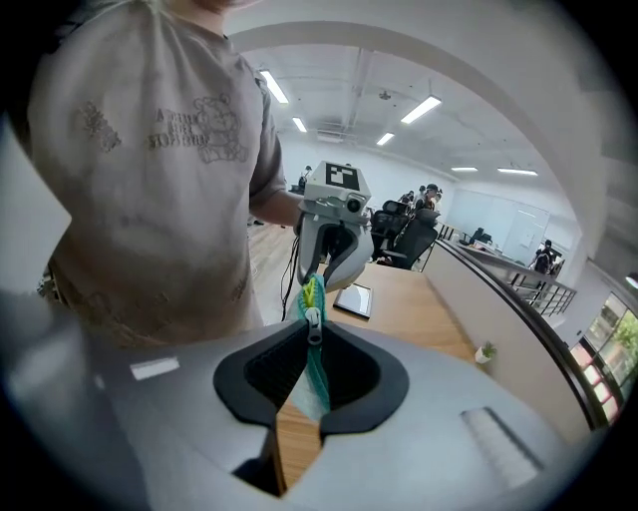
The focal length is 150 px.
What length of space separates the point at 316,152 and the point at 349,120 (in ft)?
5.54

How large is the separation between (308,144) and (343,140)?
1338 millimetres

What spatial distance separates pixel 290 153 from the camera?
521.0cm

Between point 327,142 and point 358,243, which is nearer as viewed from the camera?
point 358,243

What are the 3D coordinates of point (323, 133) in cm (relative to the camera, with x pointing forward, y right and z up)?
(487.5, 21.4, 443.9)

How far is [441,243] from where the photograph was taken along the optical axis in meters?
0.83

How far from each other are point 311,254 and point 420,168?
694.9 cm

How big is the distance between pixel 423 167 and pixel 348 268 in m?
7.00

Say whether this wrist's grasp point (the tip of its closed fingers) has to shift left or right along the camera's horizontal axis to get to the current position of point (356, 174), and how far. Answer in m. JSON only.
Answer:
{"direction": "right", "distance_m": 0.066}

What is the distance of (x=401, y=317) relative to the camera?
0.57m

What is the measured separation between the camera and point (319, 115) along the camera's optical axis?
13.121 feet

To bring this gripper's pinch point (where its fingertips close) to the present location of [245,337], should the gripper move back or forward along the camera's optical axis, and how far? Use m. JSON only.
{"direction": "back", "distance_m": 0.035}

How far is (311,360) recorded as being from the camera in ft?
0.32

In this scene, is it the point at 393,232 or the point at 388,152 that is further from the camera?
the point at 388,152

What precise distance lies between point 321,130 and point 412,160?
11.998 feet

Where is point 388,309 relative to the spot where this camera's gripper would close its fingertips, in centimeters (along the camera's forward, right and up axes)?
(50.8, 32.2, -21.3)

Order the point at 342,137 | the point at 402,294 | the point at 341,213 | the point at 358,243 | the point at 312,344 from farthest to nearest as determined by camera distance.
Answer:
the point at 342,137 > the point at 402,294 > the point at 341,213 > the point at 358,243 > the point at 312,344

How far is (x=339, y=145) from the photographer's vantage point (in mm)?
5042

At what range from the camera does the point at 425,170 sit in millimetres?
4783

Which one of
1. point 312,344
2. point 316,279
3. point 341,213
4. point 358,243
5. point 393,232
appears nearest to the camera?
point 312,344

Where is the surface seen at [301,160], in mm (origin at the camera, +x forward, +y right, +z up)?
(5277, -625, 3466)

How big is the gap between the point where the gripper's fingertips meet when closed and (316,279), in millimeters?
33

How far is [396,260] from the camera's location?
1440mm

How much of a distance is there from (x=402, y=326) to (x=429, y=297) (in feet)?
1.11

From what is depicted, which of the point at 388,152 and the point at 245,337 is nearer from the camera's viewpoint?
the point at 245,337

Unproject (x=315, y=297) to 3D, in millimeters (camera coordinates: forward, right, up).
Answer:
(108, -2, -35)

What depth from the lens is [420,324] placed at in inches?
21.27
